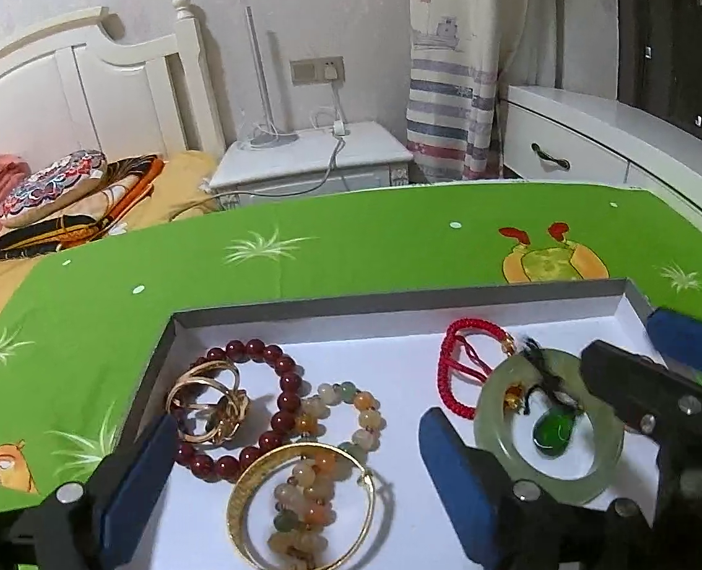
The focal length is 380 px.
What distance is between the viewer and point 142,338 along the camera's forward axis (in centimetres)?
23.1

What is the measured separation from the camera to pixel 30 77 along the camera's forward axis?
837 mm

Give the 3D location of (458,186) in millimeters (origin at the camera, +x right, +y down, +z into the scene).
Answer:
(114, -103, 381)

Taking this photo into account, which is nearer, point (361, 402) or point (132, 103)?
point (361, 402)

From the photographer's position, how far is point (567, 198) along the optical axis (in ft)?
1.18

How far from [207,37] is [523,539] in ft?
4.38

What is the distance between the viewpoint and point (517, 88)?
687mm

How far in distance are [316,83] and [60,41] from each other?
91.2 cm

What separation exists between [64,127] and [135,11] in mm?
488

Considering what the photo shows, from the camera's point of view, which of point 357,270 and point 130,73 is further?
point 130,73

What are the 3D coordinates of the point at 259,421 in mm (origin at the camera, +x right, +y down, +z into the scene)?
(-44, 67, 174)

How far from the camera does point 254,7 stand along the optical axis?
37.13 inches

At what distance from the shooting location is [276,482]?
0.15m

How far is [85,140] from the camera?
1047 millimetres

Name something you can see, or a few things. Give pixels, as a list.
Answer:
- pale mixed-stone bead bracelet [310,504]

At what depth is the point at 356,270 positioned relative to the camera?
27.6 cm

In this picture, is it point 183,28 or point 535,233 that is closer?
point 535,233

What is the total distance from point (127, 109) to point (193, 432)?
1.28m
